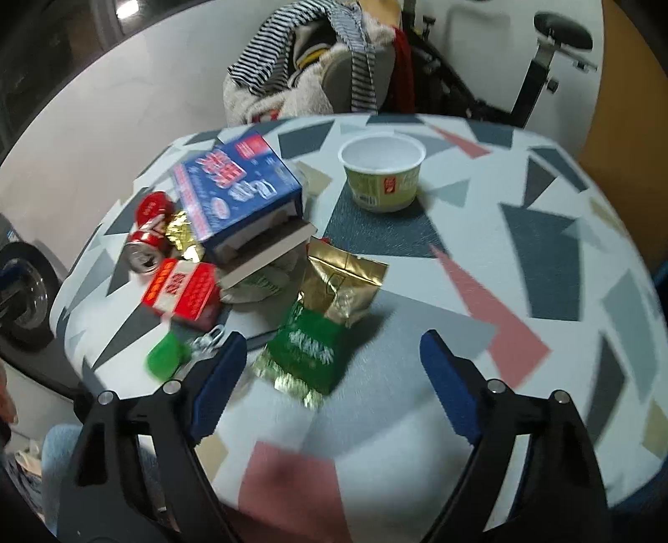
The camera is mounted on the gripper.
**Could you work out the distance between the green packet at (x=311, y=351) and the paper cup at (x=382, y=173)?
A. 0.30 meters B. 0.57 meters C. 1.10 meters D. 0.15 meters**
D

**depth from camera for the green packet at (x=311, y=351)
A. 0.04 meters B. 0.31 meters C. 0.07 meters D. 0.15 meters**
D

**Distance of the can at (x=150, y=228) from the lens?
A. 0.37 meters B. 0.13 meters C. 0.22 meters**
C

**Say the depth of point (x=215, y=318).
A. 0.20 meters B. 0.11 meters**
A

